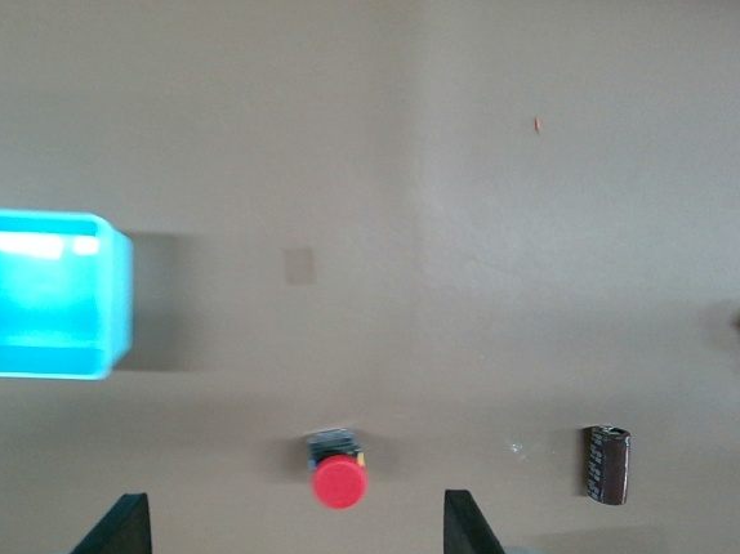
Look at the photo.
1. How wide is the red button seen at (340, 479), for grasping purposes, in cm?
3.8 cm
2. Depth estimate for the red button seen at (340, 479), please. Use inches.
13.7 in
